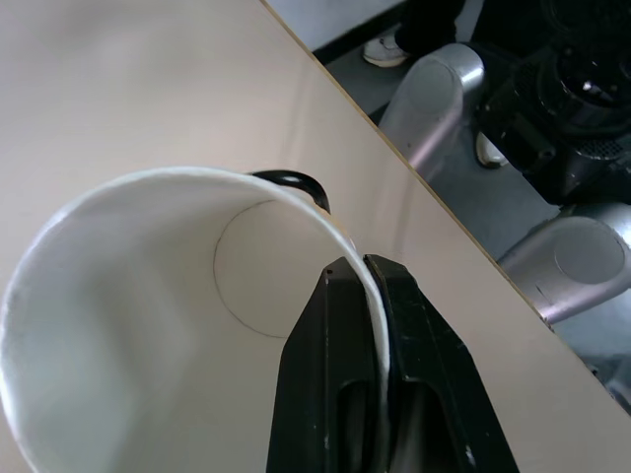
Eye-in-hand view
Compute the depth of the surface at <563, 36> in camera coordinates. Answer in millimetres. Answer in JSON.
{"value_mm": 292}
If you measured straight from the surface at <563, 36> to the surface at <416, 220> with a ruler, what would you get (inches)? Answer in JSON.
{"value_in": 7.5}
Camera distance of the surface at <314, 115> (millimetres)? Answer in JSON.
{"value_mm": 291}
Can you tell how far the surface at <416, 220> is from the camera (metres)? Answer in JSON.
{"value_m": 0.260}
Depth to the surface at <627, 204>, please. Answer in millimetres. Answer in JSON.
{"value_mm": 391}
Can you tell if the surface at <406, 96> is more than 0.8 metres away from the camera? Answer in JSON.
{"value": false}
